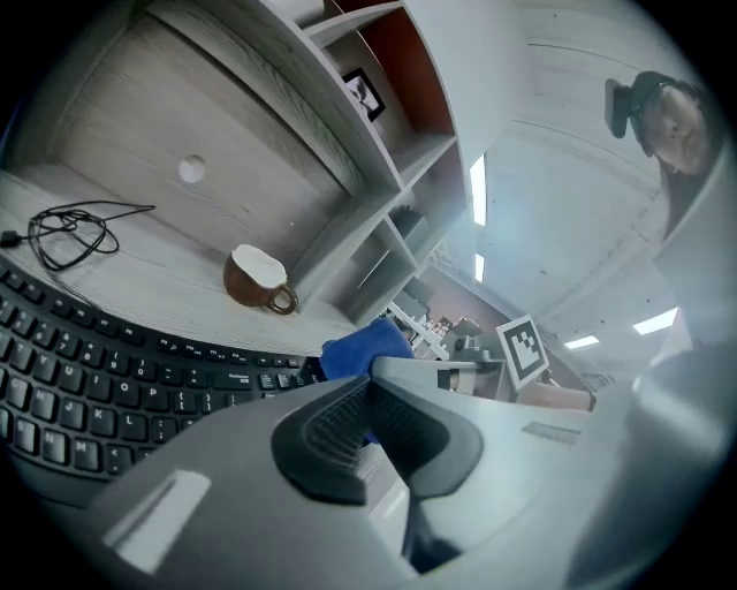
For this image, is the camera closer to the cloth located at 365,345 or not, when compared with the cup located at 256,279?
yes
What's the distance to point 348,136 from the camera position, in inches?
From the viewpoint of this photo, point 348,136 is 10 inches away.
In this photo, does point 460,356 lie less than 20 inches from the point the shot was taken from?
yes
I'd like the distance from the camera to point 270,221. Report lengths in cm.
Point 270,221 is at a depth of 33 centimeters.
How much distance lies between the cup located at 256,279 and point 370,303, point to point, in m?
The real-world distance between the cup located at 256,279 and point 370,303 is approximately 0.40 meters.
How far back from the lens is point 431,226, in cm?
From where the picture was taken, point 431,226 is about 55 centimeters away.
